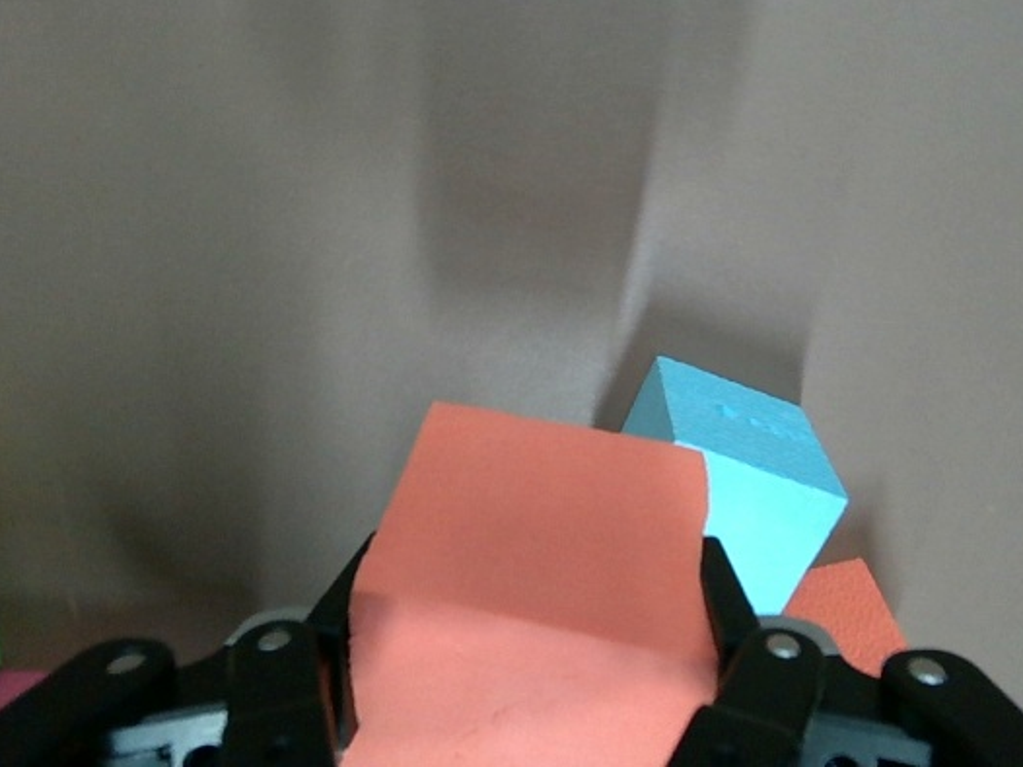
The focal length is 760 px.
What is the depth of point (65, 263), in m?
0.255
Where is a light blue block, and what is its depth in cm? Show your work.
Pixel: (775, 489)
Edge pixels: (666, 358), (814, 559)
Size in pixels = sqrt((814 - 666)**2 + (559 - 358)**2) = 250 px
Physical size ~ 8.1 cm
Depth = focal length * physical size / size in pixels = 760 * 8.1 / 250 = 24.6 cm
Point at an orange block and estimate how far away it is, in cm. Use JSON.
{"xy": [835, 596], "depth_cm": 29.1}
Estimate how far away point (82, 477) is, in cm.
28.5
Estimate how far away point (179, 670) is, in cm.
11.2
